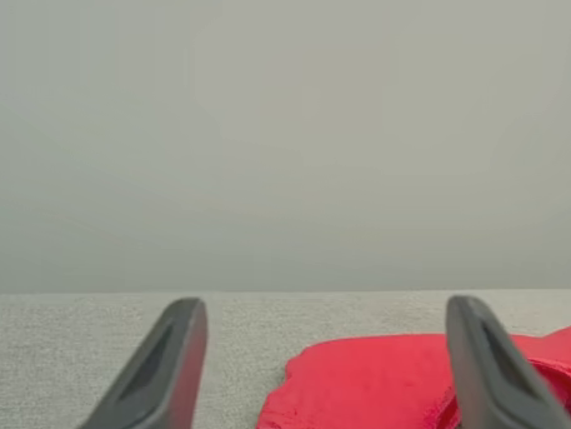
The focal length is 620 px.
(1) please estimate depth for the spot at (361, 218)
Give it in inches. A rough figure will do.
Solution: 27 inches
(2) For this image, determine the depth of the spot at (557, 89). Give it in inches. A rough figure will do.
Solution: 27 inches
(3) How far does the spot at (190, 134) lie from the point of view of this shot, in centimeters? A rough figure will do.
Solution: 61 centimeters
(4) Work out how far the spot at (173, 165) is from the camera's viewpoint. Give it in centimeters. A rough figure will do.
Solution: 62 centimeters
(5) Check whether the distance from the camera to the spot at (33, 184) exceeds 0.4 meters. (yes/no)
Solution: yes
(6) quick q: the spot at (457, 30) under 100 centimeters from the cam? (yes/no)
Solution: yes
